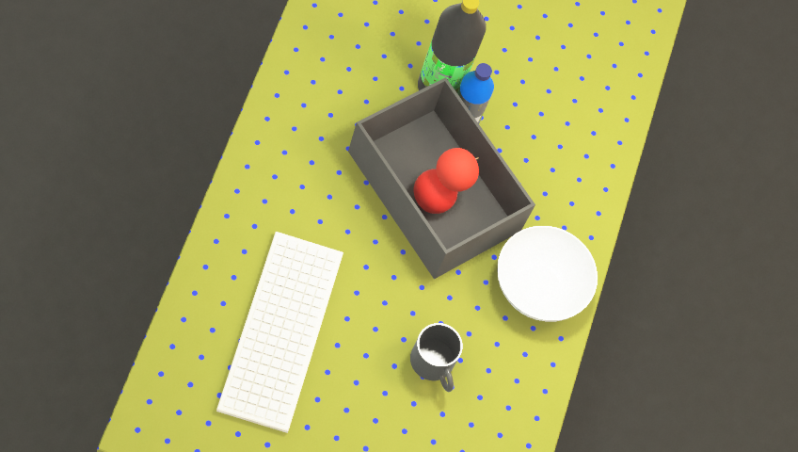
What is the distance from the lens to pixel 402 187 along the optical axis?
299.2cm

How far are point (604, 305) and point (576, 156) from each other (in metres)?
0.67

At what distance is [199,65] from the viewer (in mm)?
3884

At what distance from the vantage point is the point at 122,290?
11.900 feet

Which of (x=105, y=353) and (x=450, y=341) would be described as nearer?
(x=450, y=341)

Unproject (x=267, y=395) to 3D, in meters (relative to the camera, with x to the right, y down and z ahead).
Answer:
(-0.230, 0.296, 2.901)

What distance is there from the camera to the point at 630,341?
12.366ft

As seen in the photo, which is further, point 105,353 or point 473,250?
point 105,353

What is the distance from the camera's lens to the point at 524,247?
3089 millimetres

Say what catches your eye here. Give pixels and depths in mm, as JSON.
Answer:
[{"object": "keyboard", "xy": [280, 332], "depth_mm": 2955}]

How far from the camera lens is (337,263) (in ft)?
9.93

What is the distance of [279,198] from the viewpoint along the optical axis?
121.20 inches

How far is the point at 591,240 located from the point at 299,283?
57.0 centimetres

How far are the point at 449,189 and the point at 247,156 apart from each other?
1.267ft

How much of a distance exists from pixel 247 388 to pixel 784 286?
153.8 centimetres

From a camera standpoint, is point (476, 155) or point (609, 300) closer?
point (476, 155)

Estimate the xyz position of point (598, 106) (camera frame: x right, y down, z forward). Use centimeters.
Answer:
(39.3, -23.5, 326.8)

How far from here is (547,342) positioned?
119.87 inches
